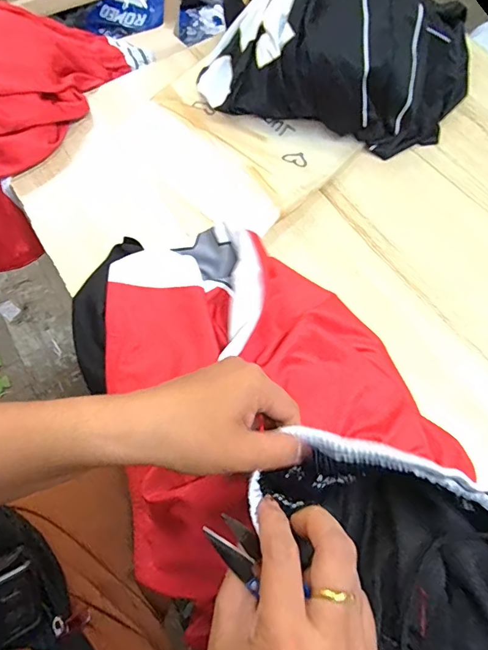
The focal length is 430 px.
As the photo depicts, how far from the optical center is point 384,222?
460 mm

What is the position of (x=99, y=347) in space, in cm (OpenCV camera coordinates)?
(-12.8, 2.0, 38.1)

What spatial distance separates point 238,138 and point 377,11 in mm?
188

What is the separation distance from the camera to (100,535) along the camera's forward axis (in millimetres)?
403

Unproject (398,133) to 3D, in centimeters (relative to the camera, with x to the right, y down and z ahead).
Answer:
(17.1, -21.3, 48.0)

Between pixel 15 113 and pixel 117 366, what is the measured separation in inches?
11.73

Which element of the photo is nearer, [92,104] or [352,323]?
[352,323]

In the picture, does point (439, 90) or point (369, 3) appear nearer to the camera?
point (369, 3)

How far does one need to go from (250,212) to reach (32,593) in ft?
1.190

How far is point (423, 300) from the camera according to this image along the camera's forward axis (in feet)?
1.417

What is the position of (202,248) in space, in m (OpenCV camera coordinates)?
(-0.041, -0.075, 0.420)

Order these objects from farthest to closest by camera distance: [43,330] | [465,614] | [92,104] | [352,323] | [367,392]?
[43,330] > [92,104] > [352,323] > [367,392] > [465,614]

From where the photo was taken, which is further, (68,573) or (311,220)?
(311,220)

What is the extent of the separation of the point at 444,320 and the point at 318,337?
137 millimetres

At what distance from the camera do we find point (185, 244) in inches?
17.05

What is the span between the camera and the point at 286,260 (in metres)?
0.448

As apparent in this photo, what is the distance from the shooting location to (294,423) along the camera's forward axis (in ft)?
0.939

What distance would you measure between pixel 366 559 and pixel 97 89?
563 millimetres

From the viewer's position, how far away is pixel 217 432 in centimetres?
24.5

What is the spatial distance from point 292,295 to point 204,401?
7.35 inches

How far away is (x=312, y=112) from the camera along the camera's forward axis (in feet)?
1.542

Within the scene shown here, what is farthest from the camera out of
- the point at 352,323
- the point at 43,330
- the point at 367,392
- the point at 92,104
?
the point at 43,330

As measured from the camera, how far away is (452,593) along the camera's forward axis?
0.293 metres
